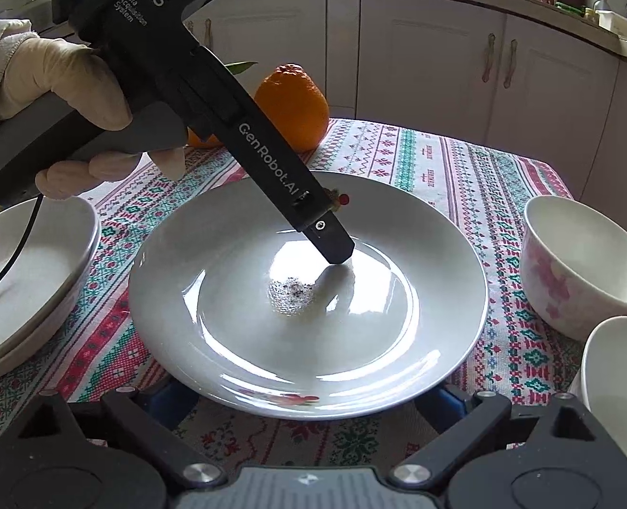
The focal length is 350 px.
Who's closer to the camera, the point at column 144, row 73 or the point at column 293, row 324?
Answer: The point at column 144, row 73.
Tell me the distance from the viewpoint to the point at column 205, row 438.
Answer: I'd say 13.3 centimetres.
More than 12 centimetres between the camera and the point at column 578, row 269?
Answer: Yes.
